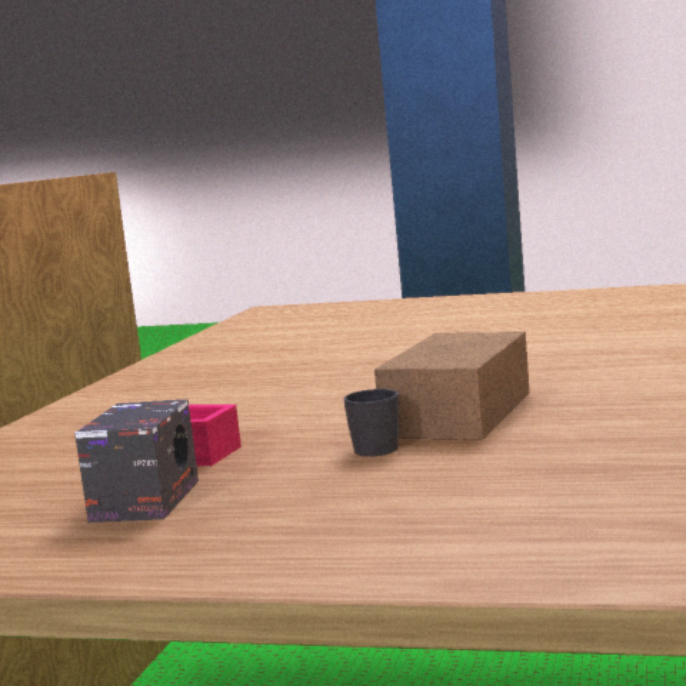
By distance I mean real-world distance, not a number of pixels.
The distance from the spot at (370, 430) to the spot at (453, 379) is 8.6 centimeters.
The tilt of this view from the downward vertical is 79°.
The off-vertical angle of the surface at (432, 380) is 0°.
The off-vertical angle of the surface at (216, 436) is 0°.
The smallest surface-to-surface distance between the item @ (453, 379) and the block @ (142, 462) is 17.2 centimeters.
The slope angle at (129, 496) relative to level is 90°.
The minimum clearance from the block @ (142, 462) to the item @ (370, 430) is 13.1 centimeters.
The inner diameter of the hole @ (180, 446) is 3.5 centimeters.
